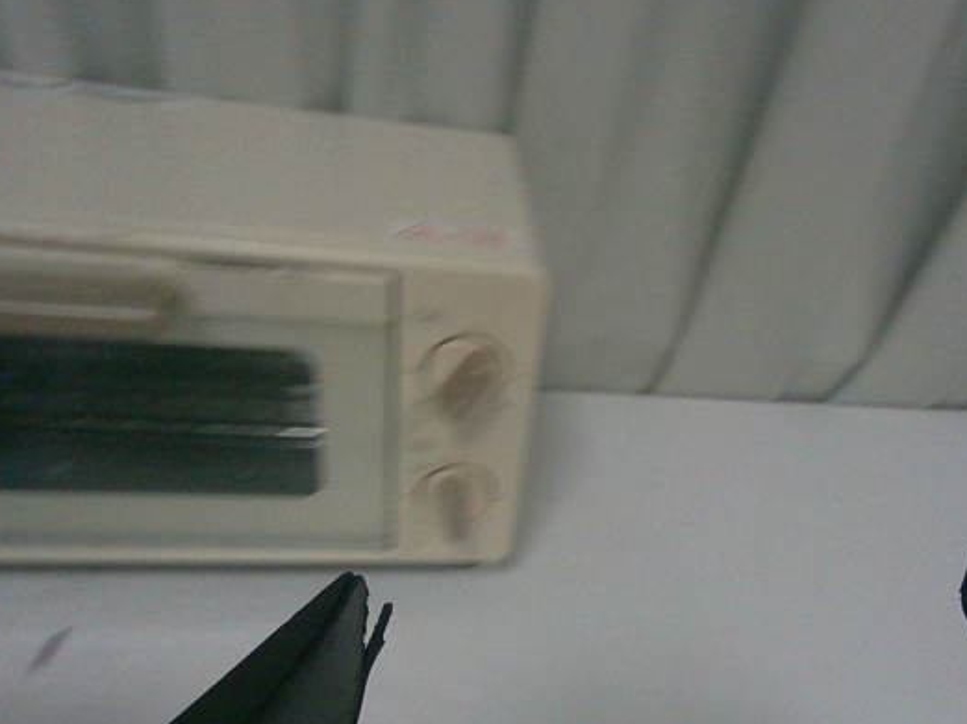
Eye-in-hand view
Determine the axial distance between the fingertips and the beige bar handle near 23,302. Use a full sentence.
The gripper's remaining advance to be level with the beige bar handle near 23,302 is 17 cm.
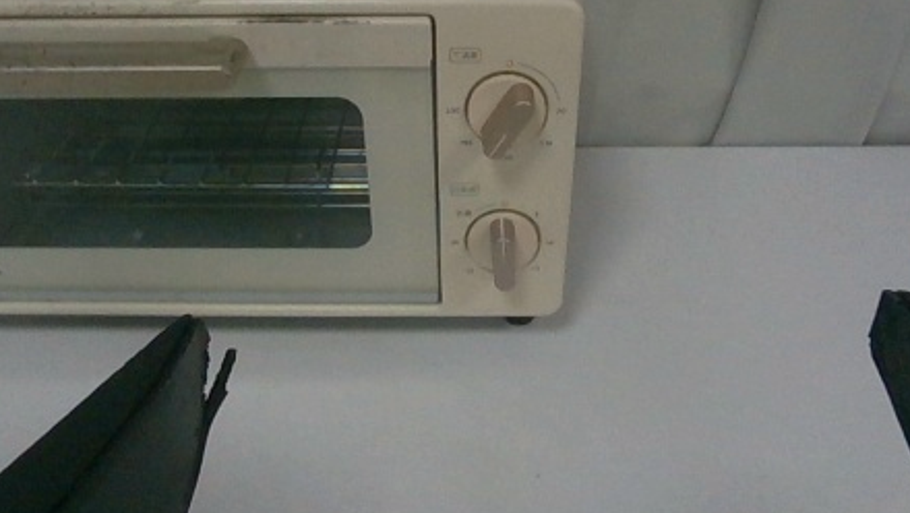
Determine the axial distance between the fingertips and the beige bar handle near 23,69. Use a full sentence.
The gripper's remaining advance to be level with the beige bar handle near 23,69 is 22 cm.
